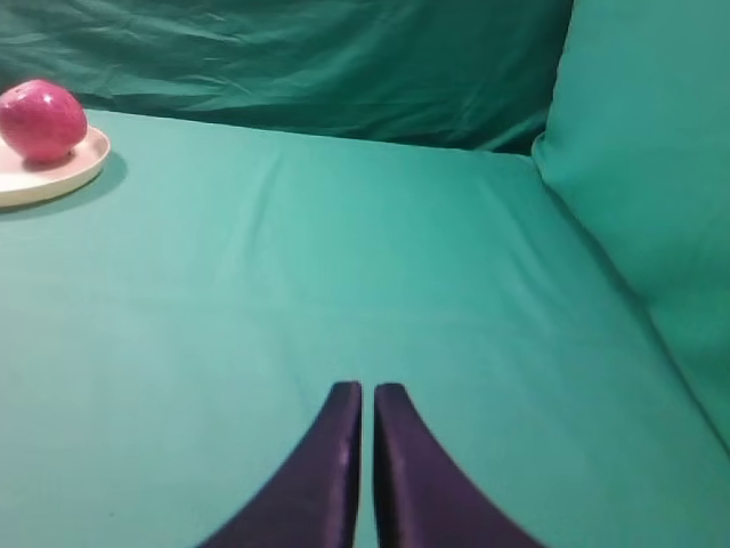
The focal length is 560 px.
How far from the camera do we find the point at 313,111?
740mm

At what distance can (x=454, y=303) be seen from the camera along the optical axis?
1.469 ft

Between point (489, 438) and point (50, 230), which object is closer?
point (489, 438)

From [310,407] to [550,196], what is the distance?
397 mm

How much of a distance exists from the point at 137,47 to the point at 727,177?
2.170ft

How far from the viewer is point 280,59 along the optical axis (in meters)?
0.707

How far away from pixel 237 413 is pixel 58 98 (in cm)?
41.2

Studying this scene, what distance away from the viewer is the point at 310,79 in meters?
0.718

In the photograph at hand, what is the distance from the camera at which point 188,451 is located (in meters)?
0.315

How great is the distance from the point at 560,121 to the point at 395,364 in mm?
394

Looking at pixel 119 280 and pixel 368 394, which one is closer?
pixel 368 394

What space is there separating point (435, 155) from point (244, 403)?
440mm

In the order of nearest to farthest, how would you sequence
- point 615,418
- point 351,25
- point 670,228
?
1. point 615,418
2. point 670,228
3. point 351,25

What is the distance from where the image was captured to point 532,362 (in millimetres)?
397

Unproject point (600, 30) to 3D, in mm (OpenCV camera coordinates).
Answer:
(226, -224, 543)

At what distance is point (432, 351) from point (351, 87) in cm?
43.8

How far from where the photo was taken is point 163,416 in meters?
0.334

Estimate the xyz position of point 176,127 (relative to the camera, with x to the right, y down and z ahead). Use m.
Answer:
(-0.231, -0.170, 0.699)

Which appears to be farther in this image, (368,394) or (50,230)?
(50,230)

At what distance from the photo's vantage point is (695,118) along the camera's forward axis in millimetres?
401

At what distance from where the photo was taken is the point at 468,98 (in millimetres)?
726

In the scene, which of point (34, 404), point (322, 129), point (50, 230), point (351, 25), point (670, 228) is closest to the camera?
point (34, 404)

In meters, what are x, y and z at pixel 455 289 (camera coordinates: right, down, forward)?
(0.076, 0.020, 0.464)
